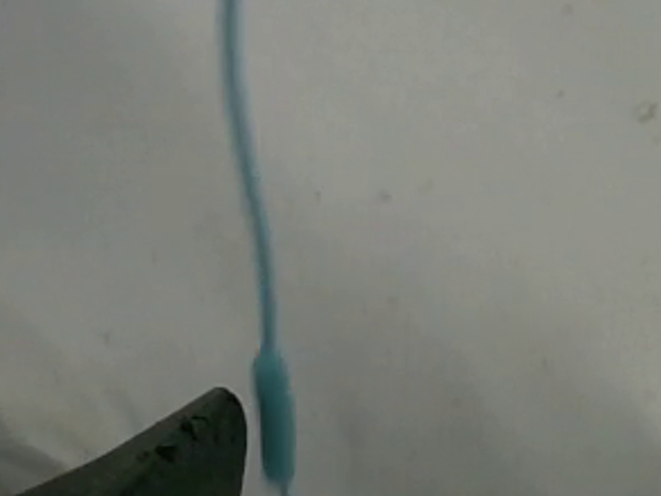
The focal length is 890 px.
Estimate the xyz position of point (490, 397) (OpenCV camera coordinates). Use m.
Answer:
(0.042, 0.040, 0.232)

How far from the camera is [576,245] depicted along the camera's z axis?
9.65 inches

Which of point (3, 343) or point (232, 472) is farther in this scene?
point (3, 343)

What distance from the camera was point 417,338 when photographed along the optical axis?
0.245 metres

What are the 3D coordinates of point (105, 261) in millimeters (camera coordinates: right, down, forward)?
(-66, 4, 282)

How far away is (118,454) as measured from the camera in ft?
0.387

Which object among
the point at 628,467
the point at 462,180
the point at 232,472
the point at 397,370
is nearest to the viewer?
the point at 232,472

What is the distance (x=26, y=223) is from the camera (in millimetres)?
296

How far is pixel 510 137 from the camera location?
0.266 m

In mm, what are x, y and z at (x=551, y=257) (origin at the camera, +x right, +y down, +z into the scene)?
(62, 2, 246)

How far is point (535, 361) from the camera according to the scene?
0.765 feet

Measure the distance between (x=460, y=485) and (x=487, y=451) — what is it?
11mm

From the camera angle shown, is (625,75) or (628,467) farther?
(625,75)

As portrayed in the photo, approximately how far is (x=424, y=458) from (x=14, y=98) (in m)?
0.188

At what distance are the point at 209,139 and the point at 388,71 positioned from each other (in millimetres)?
61

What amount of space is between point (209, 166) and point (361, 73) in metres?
0.056

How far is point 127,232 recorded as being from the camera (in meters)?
0.285

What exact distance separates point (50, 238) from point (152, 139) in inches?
1.72

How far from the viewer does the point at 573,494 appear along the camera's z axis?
0.215 metres

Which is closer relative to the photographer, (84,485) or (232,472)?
(84,485)

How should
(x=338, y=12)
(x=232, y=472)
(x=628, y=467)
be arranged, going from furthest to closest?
(x=338, y=12) > (x=628, y=467) > (x=232, y=472)

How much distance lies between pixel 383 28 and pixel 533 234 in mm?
92

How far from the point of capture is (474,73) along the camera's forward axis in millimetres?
280
